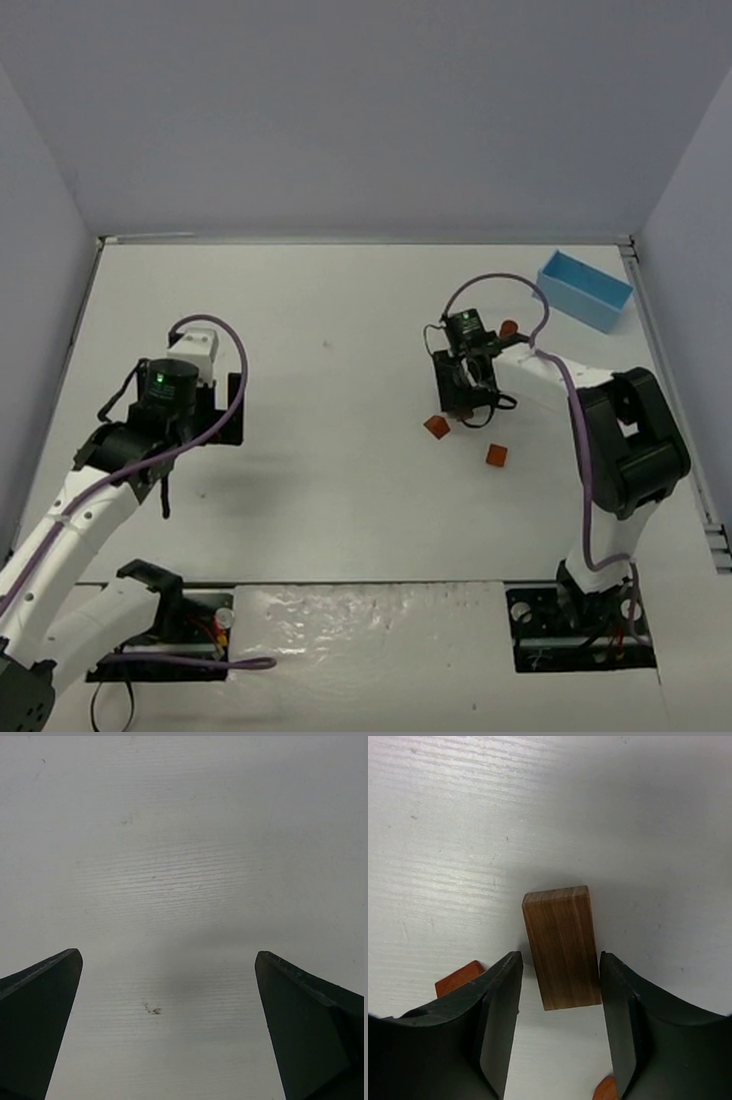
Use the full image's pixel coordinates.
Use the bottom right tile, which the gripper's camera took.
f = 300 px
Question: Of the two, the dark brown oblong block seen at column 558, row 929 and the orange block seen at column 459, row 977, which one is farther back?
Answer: the orange block

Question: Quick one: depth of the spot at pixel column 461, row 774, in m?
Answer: 0.120 meters

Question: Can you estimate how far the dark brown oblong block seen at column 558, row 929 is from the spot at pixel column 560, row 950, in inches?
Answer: 0.4 inches

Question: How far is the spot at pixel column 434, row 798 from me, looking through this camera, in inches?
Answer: 4.9 inches

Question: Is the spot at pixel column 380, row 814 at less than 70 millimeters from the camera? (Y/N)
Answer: N

